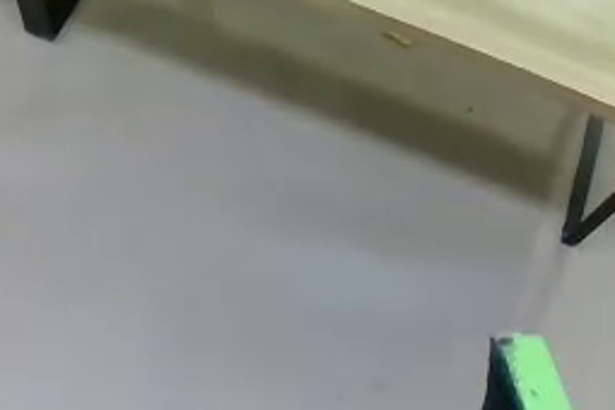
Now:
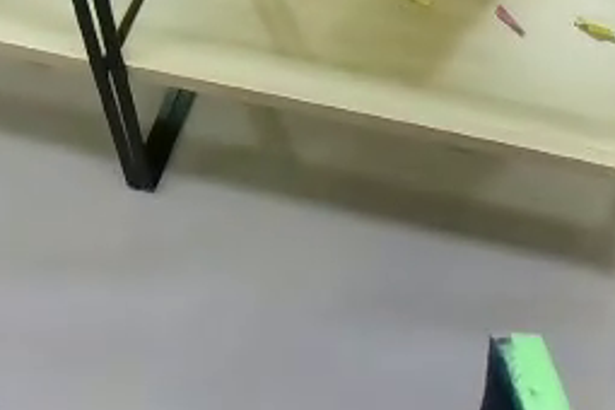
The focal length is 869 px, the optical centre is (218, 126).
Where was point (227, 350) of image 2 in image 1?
[103, 224]
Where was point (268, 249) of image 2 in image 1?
[167, 119]
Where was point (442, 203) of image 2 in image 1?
[368, 98]
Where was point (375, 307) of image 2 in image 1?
[274, 200]
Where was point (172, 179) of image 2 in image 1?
[75, 30]
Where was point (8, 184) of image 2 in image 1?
out of view
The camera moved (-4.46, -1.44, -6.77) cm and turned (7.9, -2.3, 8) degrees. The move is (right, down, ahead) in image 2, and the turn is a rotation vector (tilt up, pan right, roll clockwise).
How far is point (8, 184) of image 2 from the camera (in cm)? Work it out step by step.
Match in image 1: out of view, so can't triangulate
Depth by eye ≈ 70.6 cm
